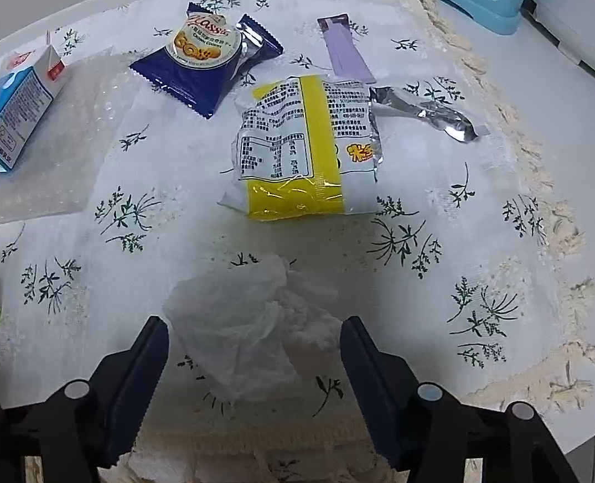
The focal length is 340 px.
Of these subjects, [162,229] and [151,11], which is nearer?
[162,229]

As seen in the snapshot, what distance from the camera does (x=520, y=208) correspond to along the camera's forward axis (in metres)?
0.169

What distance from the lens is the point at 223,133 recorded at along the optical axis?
0.196 metres

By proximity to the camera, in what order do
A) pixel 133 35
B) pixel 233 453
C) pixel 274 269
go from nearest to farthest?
pixel 233 453
pixel 274 269
pixel 133 35

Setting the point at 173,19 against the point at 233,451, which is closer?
the point at 233,451

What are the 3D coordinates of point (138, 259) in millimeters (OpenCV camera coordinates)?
(-82, 9, 163)

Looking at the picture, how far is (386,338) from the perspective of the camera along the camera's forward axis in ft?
0.487

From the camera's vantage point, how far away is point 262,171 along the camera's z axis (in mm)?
161

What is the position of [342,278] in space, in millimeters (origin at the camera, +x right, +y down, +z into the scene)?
(21, 17, 159)

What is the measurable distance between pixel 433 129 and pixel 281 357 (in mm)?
157

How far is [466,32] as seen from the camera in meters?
0.266

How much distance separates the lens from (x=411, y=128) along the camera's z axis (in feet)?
0.629

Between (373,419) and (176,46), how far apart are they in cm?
21.9

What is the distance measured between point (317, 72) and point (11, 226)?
24.0cm

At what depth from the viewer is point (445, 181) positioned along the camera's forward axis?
17.9 cm

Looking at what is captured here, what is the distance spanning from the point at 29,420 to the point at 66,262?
131 millimetres

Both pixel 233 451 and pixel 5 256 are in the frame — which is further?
pixel 5 256

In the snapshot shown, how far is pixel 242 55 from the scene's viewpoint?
204mm

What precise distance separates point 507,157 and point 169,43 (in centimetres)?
22.6

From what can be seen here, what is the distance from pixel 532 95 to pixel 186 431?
35.0cm

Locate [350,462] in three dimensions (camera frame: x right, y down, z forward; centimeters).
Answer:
(2.5, 9.5, 12.4)

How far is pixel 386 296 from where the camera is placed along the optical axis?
0.156 meters

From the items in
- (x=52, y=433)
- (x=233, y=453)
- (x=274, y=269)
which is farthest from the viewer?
(x=274, y=269)
